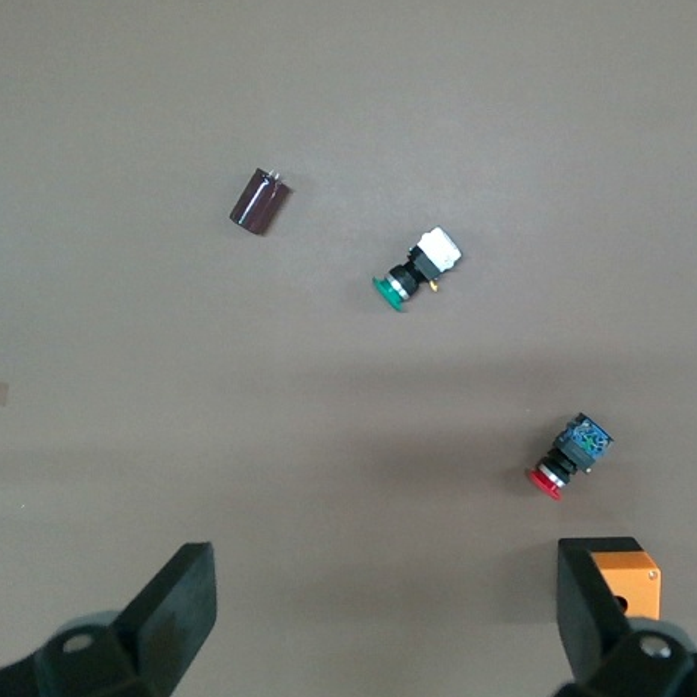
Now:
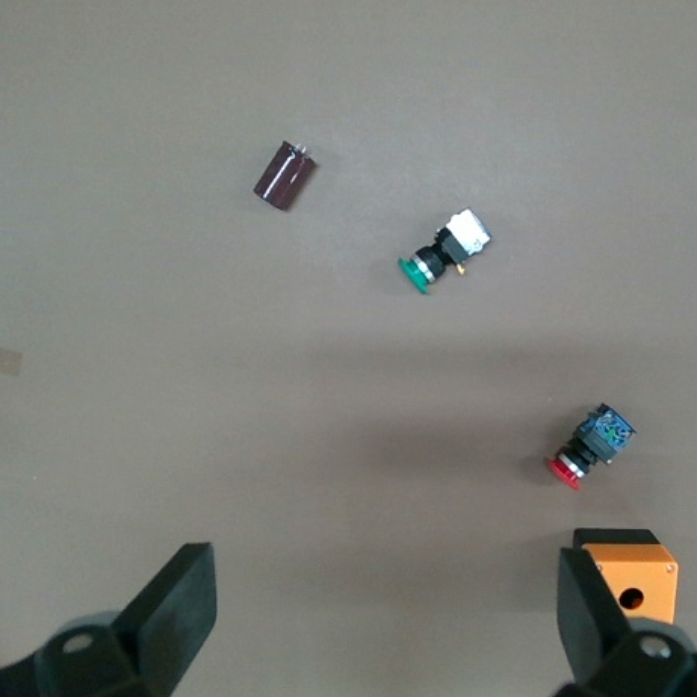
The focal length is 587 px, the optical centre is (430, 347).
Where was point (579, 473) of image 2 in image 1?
[559, 483]
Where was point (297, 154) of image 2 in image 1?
[270, 181]
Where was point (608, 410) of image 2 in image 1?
[585, 419]
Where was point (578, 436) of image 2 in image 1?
[557, 446]
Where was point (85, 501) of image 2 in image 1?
[74, 526]
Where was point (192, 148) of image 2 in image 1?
[169, 178]
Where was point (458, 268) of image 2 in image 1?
[431, 285]
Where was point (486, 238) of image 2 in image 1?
[457, 254]
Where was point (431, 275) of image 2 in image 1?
[405, 293]
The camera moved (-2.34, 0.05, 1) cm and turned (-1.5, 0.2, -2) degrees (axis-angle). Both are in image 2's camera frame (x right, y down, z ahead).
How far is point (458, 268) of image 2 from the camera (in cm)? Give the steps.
Same point in image 1: (431, 285)
Lens distortion: small
Without the rotation = (431, 285) rotated by (1.5, -0.2, 2) degrees = (431, 269)
Disparity in x = 431 − 458 = -27 px
Pixels from centre = 431 − 430 = 1 px
Depth = (focal length × move right − pixels from centre × move ahead) / disparity = (587 × (-2.34) − 1 × 1) / (-27) = (-1373.58 − 1) / (-27) = -1374.58 / (-27) = 50.9 cm
